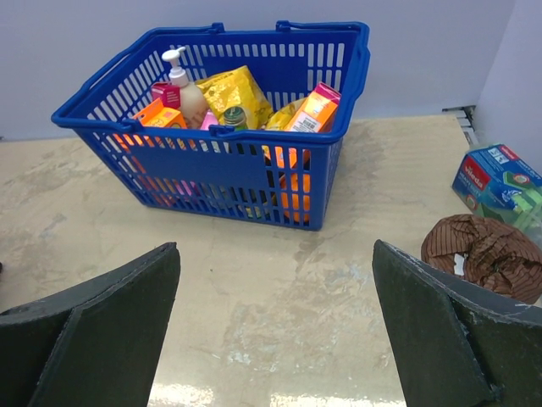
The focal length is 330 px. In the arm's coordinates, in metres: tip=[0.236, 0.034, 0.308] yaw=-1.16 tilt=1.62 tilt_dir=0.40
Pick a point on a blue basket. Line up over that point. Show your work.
Blue basket: pixel (215, 173)
Spot straight below the gripper: (314, 405)
Offset right in the picture ≈ -0.108 m
Offset up in the picture ≈ 0.254 m
Picture right, in the arm's axes = (cos(yaw), sin(yaw)) = (cos(-1.16), sin(-1.16)) = (0.399, -0.917)
Picture up, in the arm's axes = (-sin(yaw), cos(yaw)) = (0.917, 0.399)
Move = offset right × picture right + offset up × picture up = -0.108 × (0.399, -0.917) + 0.254 × (0.917, 0.399) = (0.190, 0.200) m
Target = tip + move = (0.236, 0.034) + (0.190, 0.200) = (0.426, 0.234) m
Distance to move = √(0.190² + 0.200²) = 0.276 m
Already lined up (within 0.02 m)? 0.276 ≥ 0.02, so no
